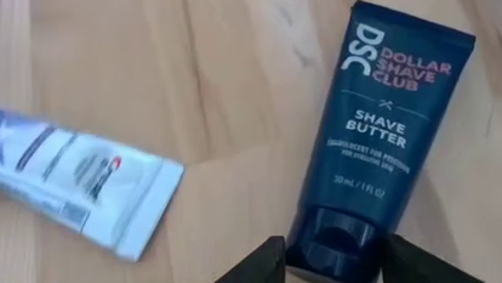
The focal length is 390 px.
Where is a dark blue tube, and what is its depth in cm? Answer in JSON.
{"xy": [383, 135], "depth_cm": 11.6}
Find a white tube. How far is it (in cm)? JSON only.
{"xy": [51, 170], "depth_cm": 12.9}
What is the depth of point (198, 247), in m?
0.133
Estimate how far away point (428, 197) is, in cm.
13.4
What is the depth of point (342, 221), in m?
0.106
